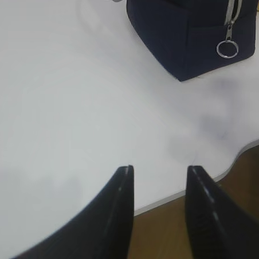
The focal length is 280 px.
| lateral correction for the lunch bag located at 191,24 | Right |
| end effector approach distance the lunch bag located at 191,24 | 11.5 inches |
